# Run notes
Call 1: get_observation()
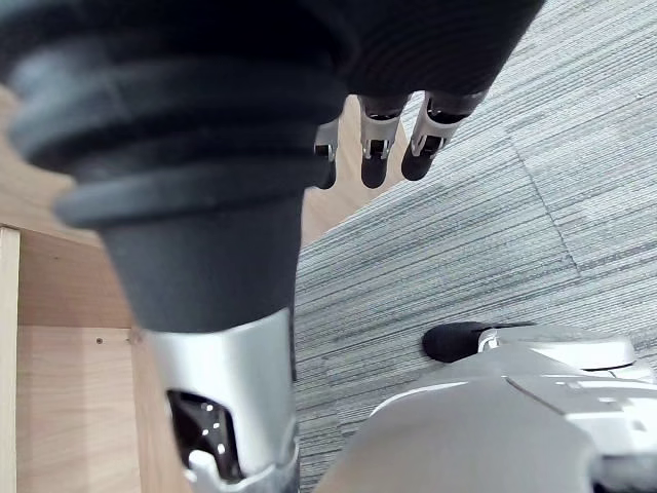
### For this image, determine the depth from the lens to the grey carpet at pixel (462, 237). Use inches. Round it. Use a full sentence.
The photo places the grey carpet at pixel (462, 237) at a depth of 23 in.

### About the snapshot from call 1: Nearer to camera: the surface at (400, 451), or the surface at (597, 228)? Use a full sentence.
In the comparison between the surface at (400, 451) and the surface at (597, 228), the closer to the camera is the surface at (400, 451).

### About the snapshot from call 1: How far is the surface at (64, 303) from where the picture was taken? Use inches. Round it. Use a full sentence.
The distance from the camera to the surface at (64, 303) is 21 in.

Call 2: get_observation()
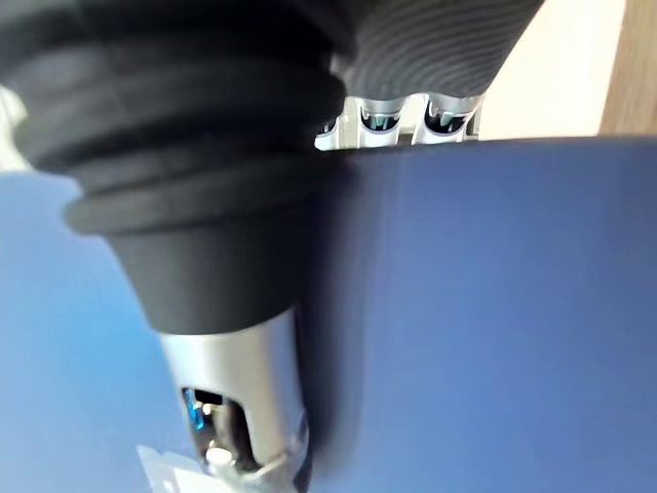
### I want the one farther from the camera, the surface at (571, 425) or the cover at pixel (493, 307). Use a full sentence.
Given the surface at (571, 425) and the cover at pixel (493, 307), the farther one from the lens is the surface at (571, 425).

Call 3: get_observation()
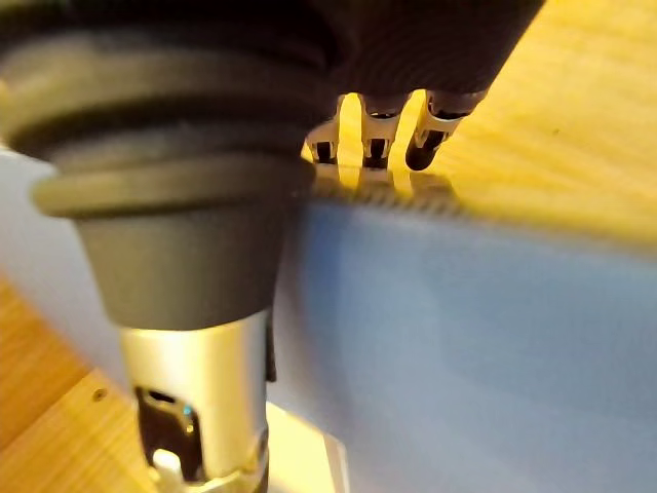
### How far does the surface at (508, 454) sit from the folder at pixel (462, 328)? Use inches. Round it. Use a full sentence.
Going straight from the folder at pixel (462, 328) to the surface at (508, 454) covers 2 in.

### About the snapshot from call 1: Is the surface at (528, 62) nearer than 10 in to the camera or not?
no

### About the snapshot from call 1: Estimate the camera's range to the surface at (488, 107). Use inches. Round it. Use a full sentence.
The camera sees the surface at (488, 107) at a depth of 24 in.

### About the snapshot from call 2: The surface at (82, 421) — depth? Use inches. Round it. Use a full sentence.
The estimated depth of the surface at (82, 421) from the camera is 6 in.

